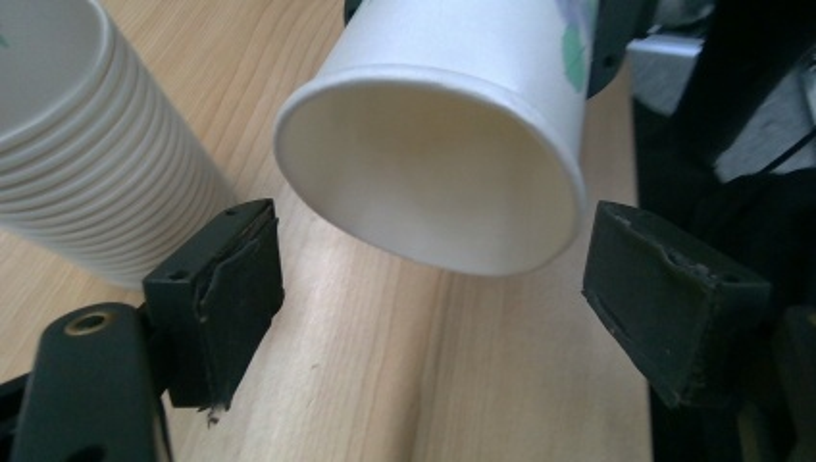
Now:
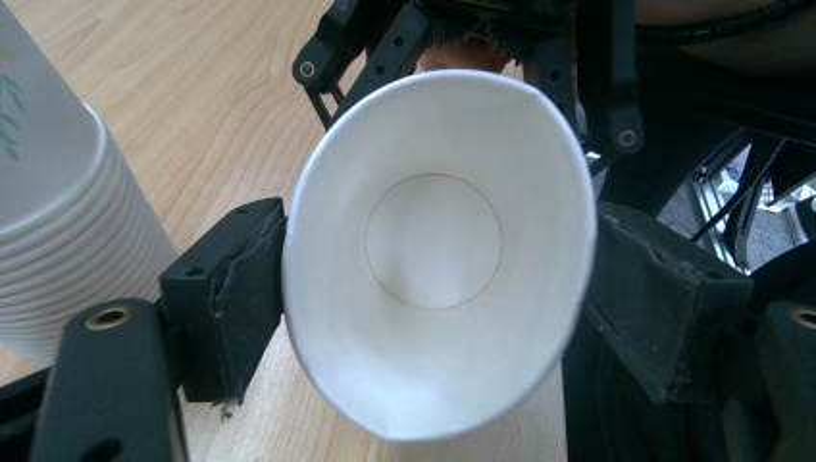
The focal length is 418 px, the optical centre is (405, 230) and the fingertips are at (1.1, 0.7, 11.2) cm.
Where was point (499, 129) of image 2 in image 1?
out of view
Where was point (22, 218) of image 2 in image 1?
[24, 121]
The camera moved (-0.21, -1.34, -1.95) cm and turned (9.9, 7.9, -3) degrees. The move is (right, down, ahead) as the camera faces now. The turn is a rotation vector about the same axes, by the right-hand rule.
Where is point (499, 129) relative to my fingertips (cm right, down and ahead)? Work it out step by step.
Same point in image 1: out of view, so can't triangulate
Depth ~ 9.7 cm
Right of the camera = (x - centre x) * depth / focal length = (499 - 405) * 9.7 / 418 = 2.2 cm
Down from the camera = (y - centre y) * depth / focal length = (129 - 230) * 9.7 / 418 = -2.3 cm
From the fingertips = (right, down, depth) - fingertips = (2.2, -2.3, 9.7) - (1.1, 0.7, 11.2) = (1.1, -3.0, -1.5) cm
Would closing now pinch that exact spot? no
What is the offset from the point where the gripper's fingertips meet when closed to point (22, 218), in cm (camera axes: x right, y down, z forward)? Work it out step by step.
Same point in image 1: (24, 121)
Lens distortion: small
Corrected for the turn = (24, 121) rotated by (-9.9, -7.9, 3) degrees = (-74, 162)
Parallax in x = -74 - 22 = -96 px
Pixels from centre = -74 - 405 = -479 px
Depth = (focal length * move right - pixels from centre * move ahead) / parallax = (418 * (-0.21) - (-479) * (-1.95)) / (-96) = (-87.78 - 934.05) / (-96) = -1021.83 / (-96) = 10.6 cm
Right of the camera = (x - centre x) * depth / focal length = (22 - 405) * 10.6 / 418 = -9.7 cm
Down from the camera = (y - centre y) * depth / focal length = (218 - 230) * 10.6 / 418 = -0.3 cm
From the fingertips = (right, down, depth) - fingertips = (-9.7, -0.3, 10.6) - (1.1, 0.7, 11.2) = (-10.8, -1.0, -0.6) cm
Would closing now pinch that exact spot? no
